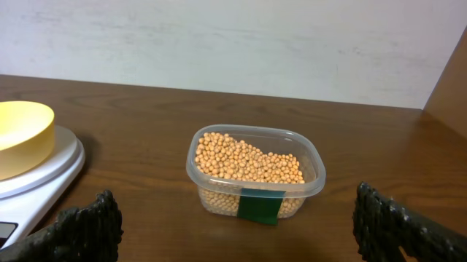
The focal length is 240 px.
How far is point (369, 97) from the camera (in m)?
0.635
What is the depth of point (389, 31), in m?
0.551
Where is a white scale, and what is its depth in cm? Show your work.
Location: (31, 190)
Edges: (18, 175), (53, 204)
Size in pixels = sqrt((53 - 18)^2 + (204 - 175)^2) = 45 px
True size ≈ 5.0 cm
Depth = focal length * true size / size in pixels = 240 * 5.0 / 45 = 26.7 cm
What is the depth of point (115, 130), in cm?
42.6
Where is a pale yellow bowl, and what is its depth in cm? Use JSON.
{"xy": [26, 116], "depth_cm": 30.8}
